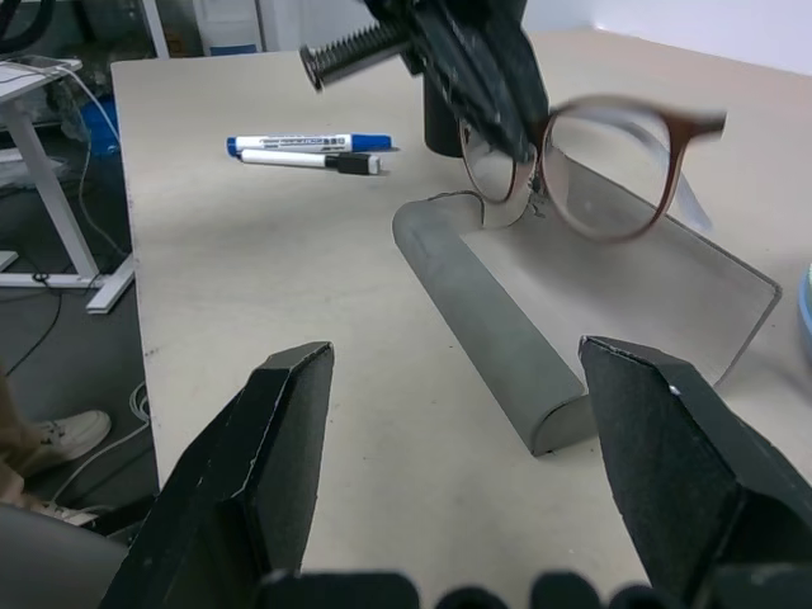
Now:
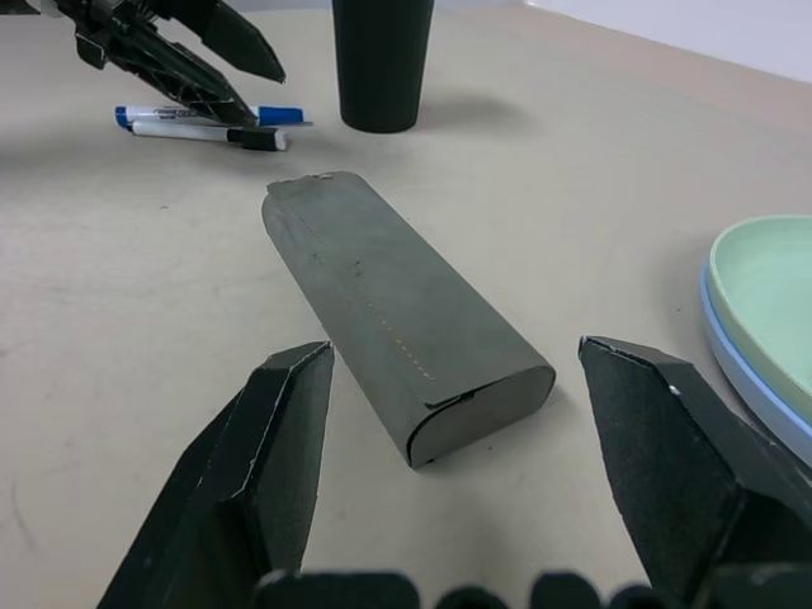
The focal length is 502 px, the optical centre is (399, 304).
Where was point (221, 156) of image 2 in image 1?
[320, 181]
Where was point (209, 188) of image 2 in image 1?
[313, 209]
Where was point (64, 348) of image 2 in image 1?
[203, 347]
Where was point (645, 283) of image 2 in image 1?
hidden
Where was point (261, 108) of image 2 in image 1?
[354, 136]
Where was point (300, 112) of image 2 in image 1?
[388, 138]
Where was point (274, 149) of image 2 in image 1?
[367, 173]
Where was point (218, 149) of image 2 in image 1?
[317, 174]
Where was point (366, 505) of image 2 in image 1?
[479, 494]
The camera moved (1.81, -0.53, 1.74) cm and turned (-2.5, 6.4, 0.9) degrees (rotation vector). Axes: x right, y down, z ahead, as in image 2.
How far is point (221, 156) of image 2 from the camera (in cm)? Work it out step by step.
Match in image 1: (320, 181)
Lens distortion: small
With the camera's turn undone = (320, 181) rotated by (2.5, -6.4, -0.9) degrees = (258, 156)
Parallax in x = 258 - 221 = 37 px
Pixels from centre = 258 - 399 = -141 px
Depth = (focal length * move right - pixels from centre * move ahead) / parallax = (502 * 1.81 - (-141) * 1.74) / 37 = (908.62 - (-245.34)) / 37 = 1153.96 / 37 = 31.2 cm
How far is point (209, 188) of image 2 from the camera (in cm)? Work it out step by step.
Match in image 1: (313, 209)
Lens distortion: small
With the camera's turn undone = (313, 209) rotated by (2.5, -6.4, -0.9) degrees = (251, 185)
Parallax in x = 251 - 209 = 42 px
Pixels from centre = 251 - 399 = -148 px
Depth = (focal length * move right - pixels from centre * move ahead) / parallax = (502 * 1.81 - (-148) * 1.74) / 42 = (908.62 - (-257.52)) / 42 = 1166.14 / 42 = 27.8 cm
